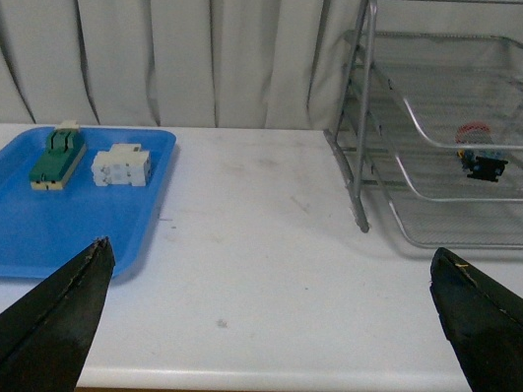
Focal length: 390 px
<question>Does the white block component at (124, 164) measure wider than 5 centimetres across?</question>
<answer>Yes.</answer>
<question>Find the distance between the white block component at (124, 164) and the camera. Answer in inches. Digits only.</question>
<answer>22.4</answer>
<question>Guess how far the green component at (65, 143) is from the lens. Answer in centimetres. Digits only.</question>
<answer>61.5</answer>
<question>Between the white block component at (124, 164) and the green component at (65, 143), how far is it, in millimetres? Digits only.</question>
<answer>121</answer>
